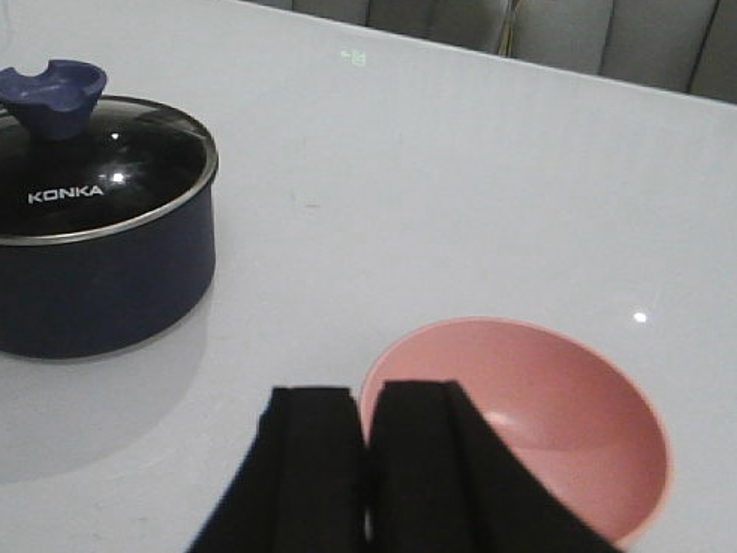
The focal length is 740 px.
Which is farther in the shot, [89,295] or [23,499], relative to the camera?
[89,295]

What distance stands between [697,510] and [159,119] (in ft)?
1.22

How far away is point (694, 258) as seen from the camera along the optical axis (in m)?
0.55

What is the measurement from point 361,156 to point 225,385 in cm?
29.0

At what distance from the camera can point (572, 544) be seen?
0.250 ft

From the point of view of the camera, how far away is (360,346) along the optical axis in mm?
445

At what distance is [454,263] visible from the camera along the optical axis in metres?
0.52

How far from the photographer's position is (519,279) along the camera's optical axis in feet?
1.68

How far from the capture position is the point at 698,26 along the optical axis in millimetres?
1013

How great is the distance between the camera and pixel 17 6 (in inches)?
34.73

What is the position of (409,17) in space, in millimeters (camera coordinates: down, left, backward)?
(-407, -65, -1144)

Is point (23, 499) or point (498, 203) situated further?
point (498, 203)

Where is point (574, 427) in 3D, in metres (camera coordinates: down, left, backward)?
(0.074, -0.101, -0.373)

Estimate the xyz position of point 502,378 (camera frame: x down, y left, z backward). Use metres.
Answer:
(0.052, -0.069, -0.386)

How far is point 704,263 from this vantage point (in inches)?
21.49

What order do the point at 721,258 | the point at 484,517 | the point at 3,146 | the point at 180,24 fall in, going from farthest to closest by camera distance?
the point at 180,24
the point at 721,258
the point at 3,146
the point at 484,517

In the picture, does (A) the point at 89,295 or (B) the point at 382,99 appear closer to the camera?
(A) the point at 89,295

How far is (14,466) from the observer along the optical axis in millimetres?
360

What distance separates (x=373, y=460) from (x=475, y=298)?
1.299ft

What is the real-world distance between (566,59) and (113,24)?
60.7cm

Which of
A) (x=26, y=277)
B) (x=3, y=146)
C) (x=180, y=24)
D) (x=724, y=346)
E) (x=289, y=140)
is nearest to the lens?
(x=26, y=277)

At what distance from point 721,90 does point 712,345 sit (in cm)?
67.2

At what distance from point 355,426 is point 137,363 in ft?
1.13
